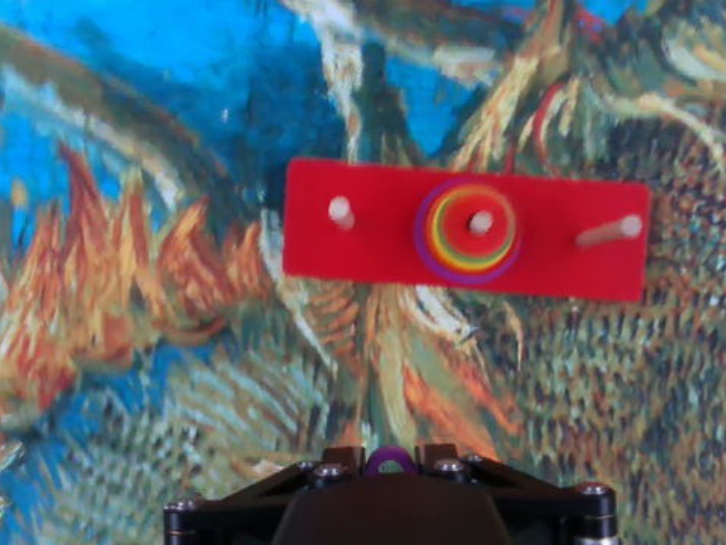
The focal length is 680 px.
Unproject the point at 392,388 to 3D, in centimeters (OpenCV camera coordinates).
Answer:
(1.5, 5.9, 34.6)

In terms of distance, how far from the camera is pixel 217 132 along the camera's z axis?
1.147ft

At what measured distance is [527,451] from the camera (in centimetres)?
34.5

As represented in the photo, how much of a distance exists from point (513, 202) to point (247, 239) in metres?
0.135

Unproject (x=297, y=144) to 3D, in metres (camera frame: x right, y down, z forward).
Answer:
(-0.033, -0.065, 0.349)

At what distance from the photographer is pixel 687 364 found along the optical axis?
34.3 cm

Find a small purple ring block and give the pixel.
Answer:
(389, 453)

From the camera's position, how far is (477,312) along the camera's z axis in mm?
346

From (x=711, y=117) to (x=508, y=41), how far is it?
11.1cm

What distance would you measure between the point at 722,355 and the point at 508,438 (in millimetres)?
117

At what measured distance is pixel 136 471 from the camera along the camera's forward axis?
0.349 meters

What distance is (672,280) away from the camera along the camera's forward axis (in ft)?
1.128

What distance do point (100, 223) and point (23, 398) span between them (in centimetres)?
9.6

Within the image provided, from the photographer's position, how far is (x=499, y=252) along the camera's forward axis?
0.992 feet

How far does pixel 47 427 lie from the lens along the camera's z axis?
35.0 centimetres
